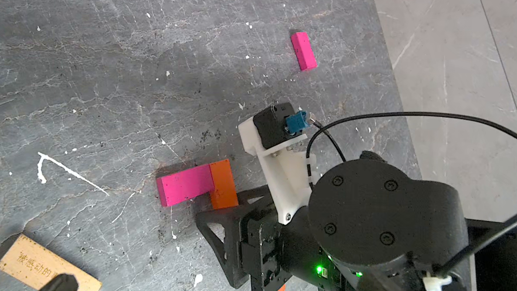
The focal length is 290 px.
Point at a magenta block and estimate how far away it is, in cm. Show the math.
Pixel: (182, 185)
Endpoints: (158, 193), (212, 177)
Span in pixels = √((212 - 158)² + (193 - 177)²) = 56 px
True span ≈ 6.2 cm
Depth = focal length · true span / span in pixels = 290 · 6.2 / 56 = 32.1 cm
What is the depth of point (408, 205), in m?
0.14
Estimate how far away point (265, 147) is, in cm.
25.0
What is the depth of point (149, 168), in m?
0.31
